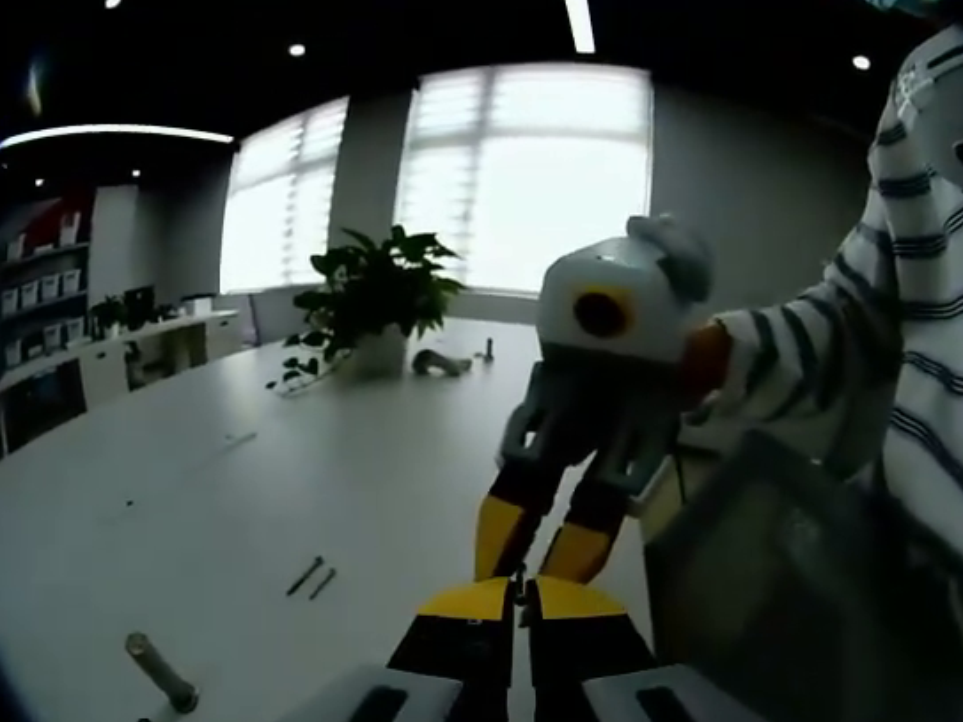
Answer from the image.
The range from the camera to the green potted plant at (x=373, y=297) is 0.800 m.
